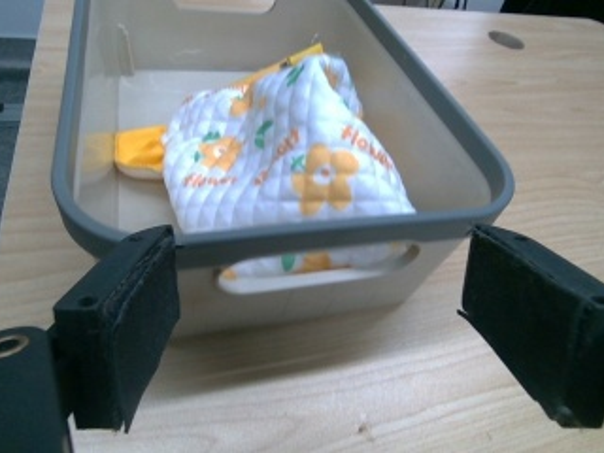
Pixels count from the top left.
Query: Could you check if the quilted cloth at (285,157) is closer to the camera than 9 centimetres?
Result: nope
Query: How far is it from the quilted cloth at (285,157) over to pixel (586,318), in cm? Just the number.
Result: 13.1
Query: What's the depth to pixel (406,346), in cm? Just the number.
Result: 22.2
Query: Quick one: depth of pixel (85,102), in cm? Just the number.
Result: 18.8
